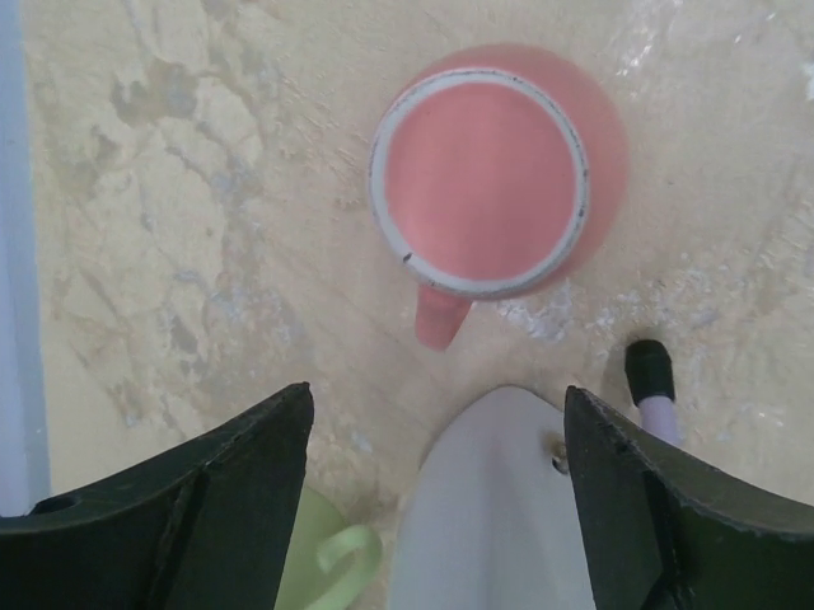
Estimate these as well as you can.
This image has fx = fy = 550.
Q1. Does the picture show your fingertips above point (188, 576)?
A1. Yes

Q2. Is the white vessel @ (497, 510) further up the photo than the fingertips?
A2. No

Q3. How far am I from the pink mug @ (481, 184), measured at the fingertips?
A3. Approximately 58 millimeters

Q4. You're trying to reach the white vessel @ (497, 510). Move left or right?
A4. Right

